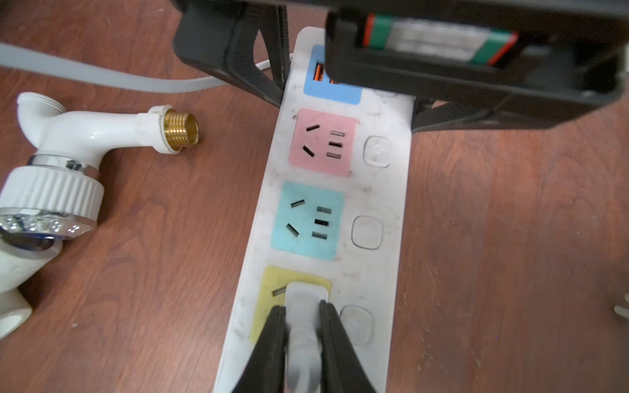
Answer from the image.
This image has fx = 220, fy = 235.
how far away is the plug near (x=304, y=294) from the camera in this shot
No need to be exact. roughly 10 cm
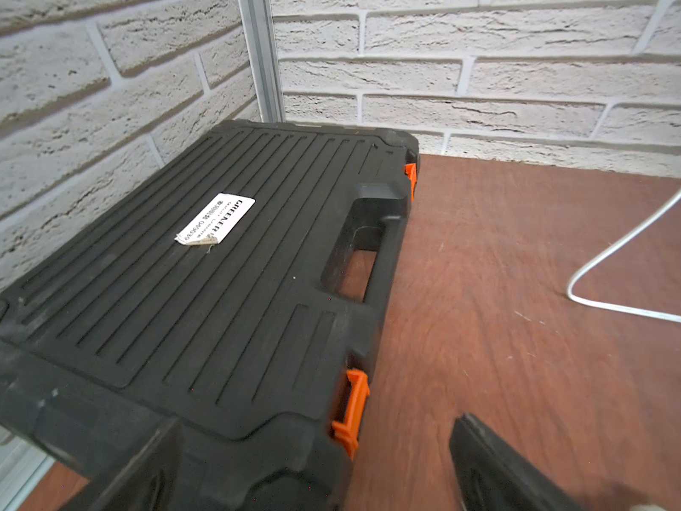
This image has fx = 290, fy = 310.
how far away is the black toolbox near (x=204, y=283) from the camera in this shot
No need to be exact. roughly 19 cm
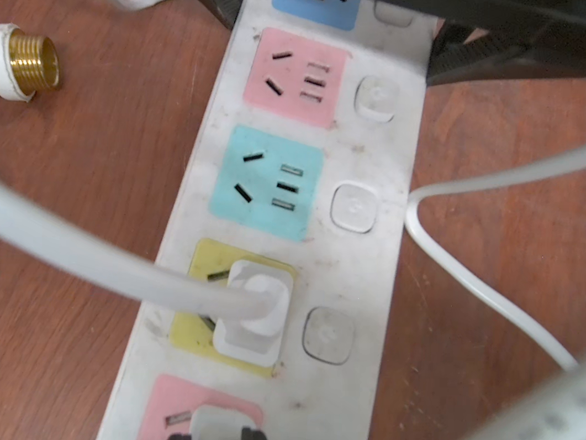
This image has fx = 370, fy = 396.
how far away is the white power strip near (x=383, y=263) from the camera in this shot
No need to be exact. roughly 13 cm
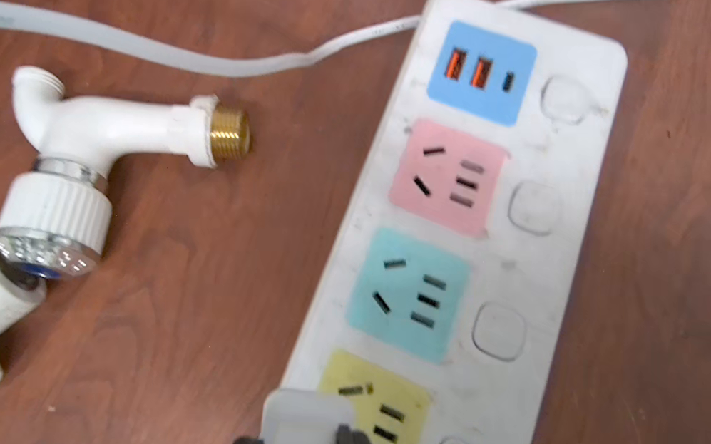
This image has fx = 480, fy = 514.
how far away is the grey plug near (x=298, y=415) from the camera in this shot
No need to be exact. roughly 10 cm
